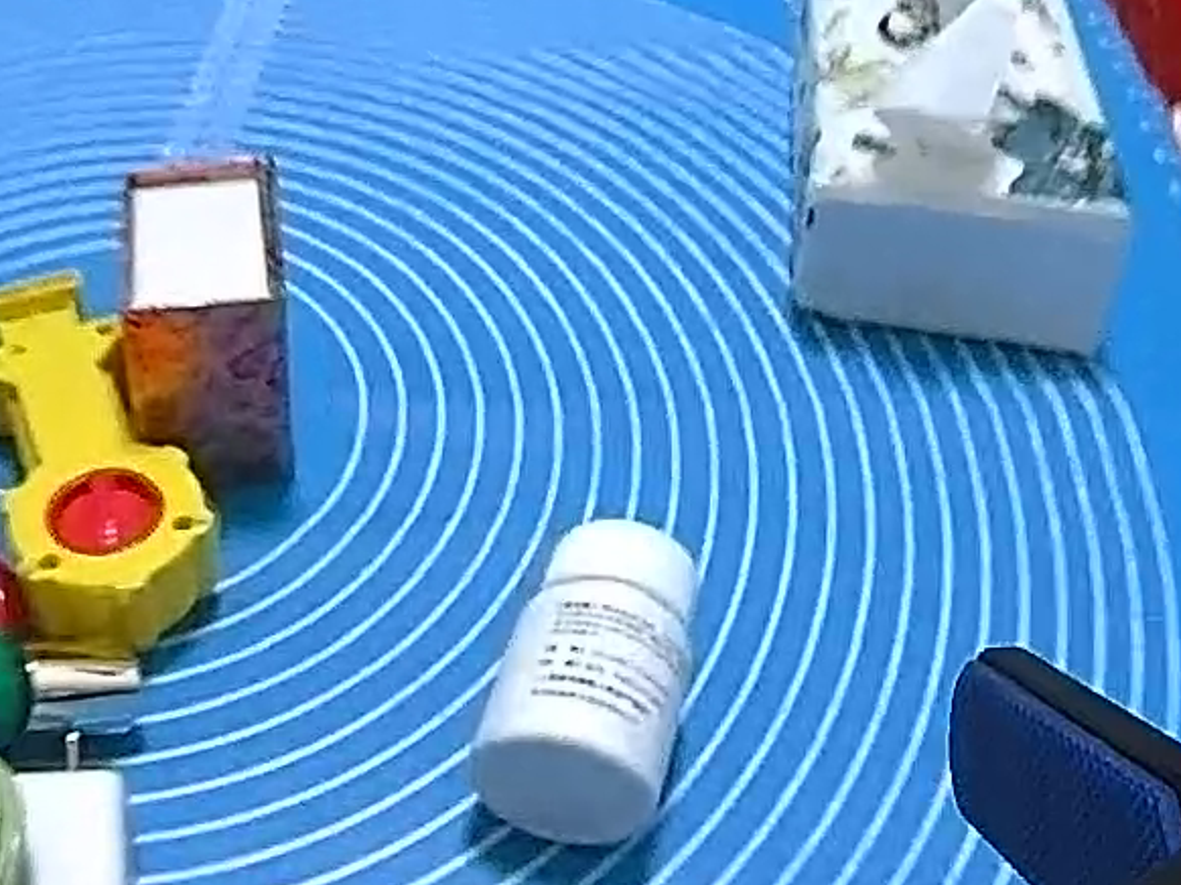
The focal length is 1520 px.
Scrolling through this picture from its upper end, which of the white pill bottle seen at (x=591, y=685) or the red button seen at (x=106, y=518) do you come across first? the red button
If the arms must not cross, with one working from the image's left and the other from its right, which object goes to the right arm, the red button seen at (x=106, y=518) or the white pill bottle seen at (x=591, y=685)? the white pill bottle
Which way, left or right in the camera's view, would the white pill bottle seen at (x=591, y=685) move if kicked on the side turned away from the red button seen at (x=106, y=518)? left
